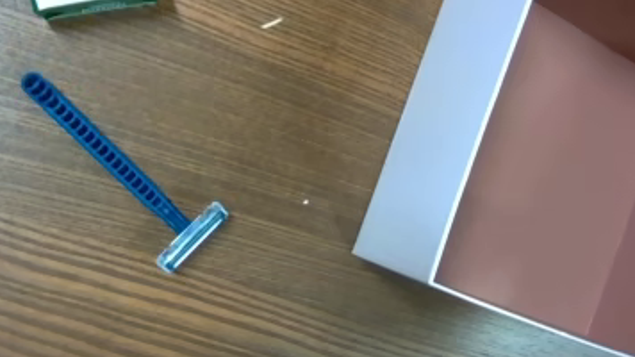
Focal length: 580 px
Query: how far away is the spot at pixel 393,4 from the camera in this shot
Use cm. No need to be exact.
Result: 34 centimeters
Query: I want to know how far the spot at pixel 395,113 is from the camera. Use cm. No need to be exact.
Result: 34 centimeters
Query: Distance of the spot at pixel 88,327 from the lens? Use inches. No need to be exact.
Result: 12 inches
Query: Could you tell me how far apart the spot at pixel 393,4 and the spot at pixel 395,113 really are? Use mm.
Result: 62 millimeters
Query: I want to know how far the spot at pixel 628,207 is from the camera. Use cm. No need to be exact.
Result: 40 centimeters
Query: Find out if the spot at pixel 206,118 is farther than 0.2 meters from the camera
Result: Yes
